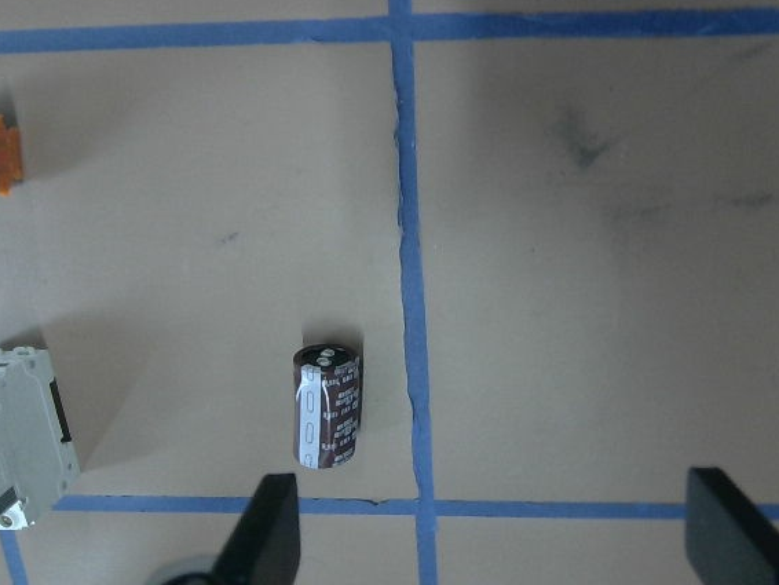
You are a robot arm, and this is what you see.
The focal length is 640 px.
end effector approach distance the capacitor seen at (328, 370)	12.3 centimetres.
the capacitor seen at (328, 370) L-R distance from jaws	6.1 centimetres left.
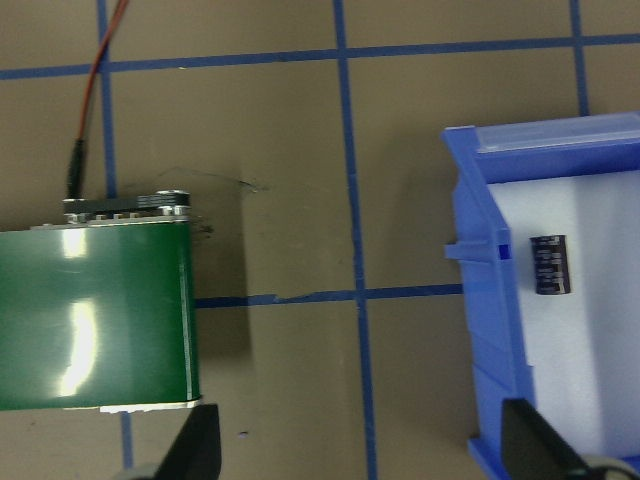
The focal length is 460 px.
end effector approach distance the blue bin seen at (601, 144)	25.4 centimetres.
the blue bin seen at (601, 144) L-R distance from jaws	23.1 centimetres right.
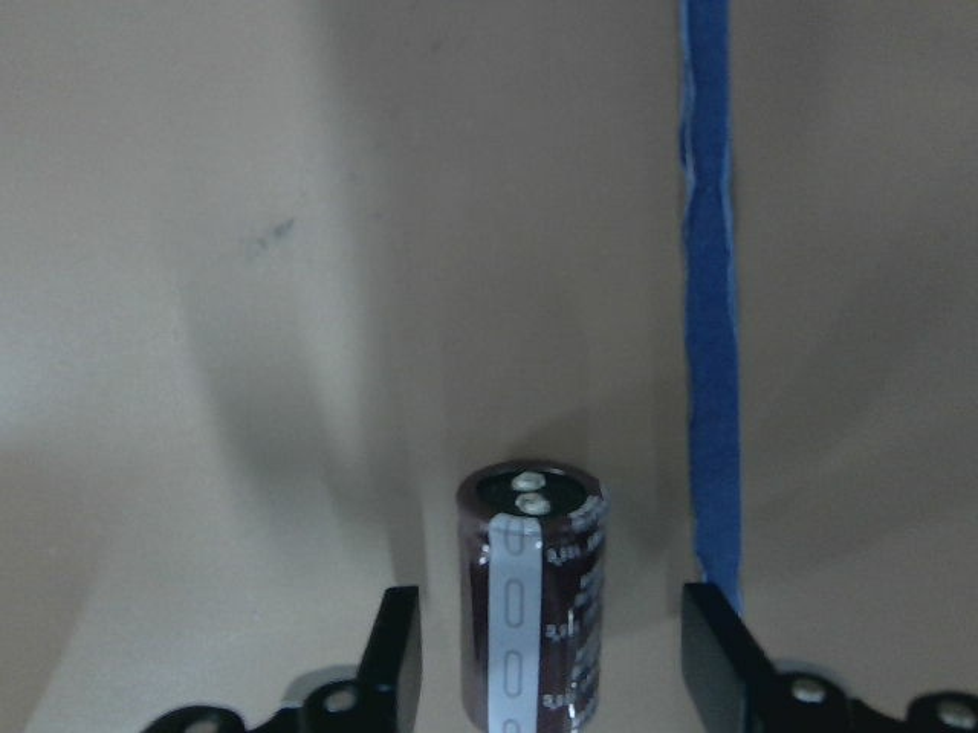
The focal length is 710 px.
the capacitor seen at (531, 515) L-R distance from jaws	0.5 centimetres left.
